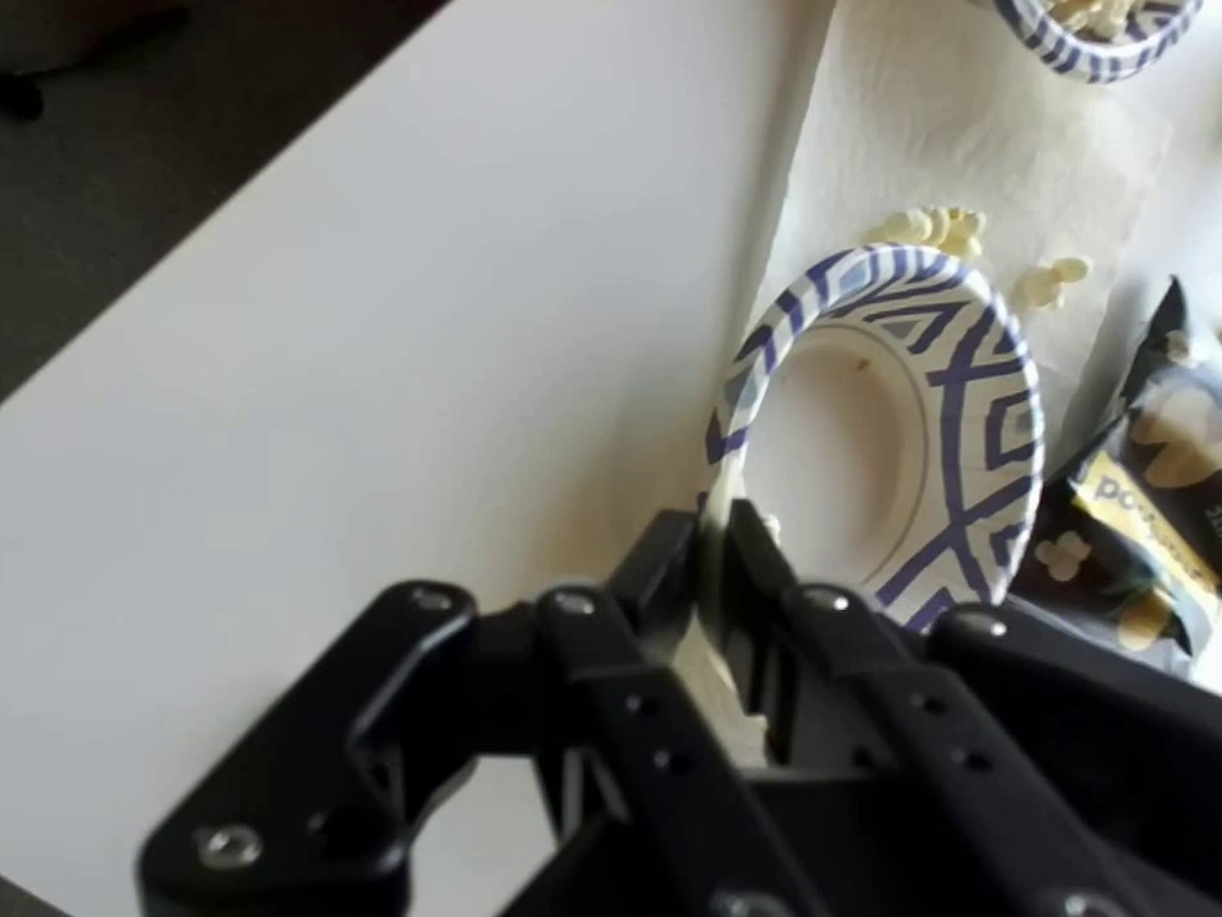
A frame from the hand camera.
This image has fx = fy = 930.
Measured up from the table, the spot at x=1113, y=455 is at 3 centimetres.
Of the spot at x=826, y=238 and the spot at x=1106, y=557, the spot at x=1106, y=557 is higher.
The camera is 25 centimetres above the table.
